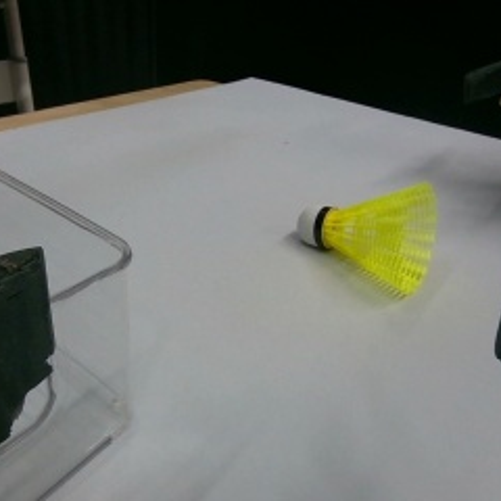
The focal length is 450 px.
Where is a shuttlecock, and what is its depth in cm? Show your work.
Location: (380, 236)
Opposite edges: (363, 202), (382, 287)
Size in pixels = sqrt((382 - 363)^2 + (287 - 202)^2) = 87 px
Real size: about 5.3 cm
Distance = focal length * real size / size in pixels = 450 * 5.3 / 87 = 27.4 cm
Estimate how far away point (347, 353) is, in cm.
21.9
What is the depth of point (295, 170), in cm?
40.8
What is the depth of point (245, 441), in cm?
17.4
